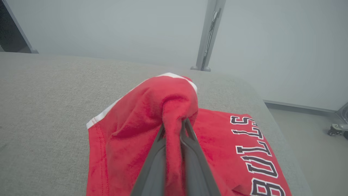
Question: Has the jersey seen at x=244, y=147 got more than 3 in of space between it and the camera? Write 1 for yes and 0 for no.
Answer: 1

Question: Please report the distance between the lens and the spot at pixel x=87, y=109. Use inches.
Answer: 10.8 in

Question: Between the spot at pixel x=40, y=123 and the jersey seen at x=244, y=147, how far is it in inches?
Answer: 14.3 in

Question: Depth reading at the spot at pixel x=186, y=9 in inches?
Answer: 22.0 in

